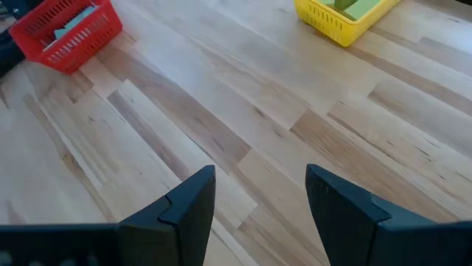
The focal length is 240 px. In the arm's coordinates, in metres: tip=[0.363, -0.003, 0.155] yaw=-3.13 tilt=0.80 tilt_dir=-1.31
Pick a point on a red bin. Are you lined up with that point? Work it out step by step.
Red bin: at (64, 55)
Going straight down, the gripper lands at: (288, 210)
Offset right in the picture ≈ -0.328 m
Offset up in the picture ≈ 0.238 m
Picture right, in the arm's axes = (cos(yaw), sin(yaw)) = (cos(-3.13), sin(-3.13)) = (-1.000, -0.012)
Picture up, in the arm's axes = (-sin(yaw), cos(yaw)) = (0.012, -1.000)
Move = offset right × picture right + offset up × picture up = -0.328 × (-1.000, -0.012) + 0.238 × (0.012, -1.000) = (0.331, -0.234) m
Target = tip + move = (0.363, -0.003) + (0.331, -0.234) = (0.694, -0.237) m
Distance to move = √(0.331² + (-0.234)²) = 0.405 m
Lined up (within 0.02 m)? 0.405 ≥ 0.02, so no
